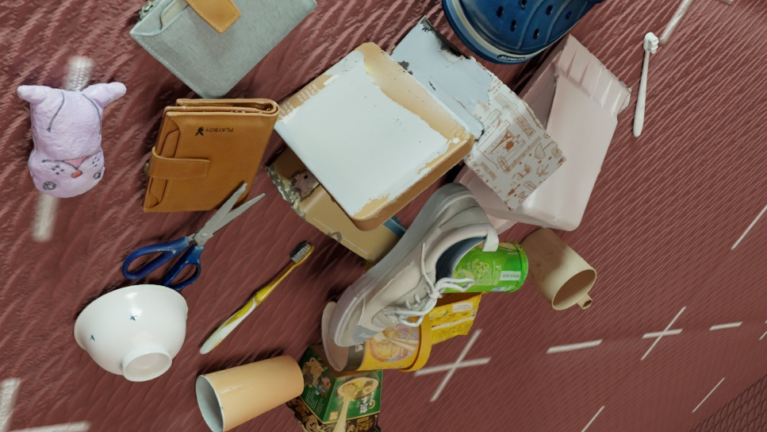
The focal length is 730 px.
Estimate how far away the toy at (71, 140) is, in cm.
59.8
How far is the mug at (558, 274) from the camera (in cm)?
113.6
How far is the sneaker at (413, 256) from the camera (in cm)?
81.6
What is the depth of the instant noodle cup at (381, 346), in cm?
96.9
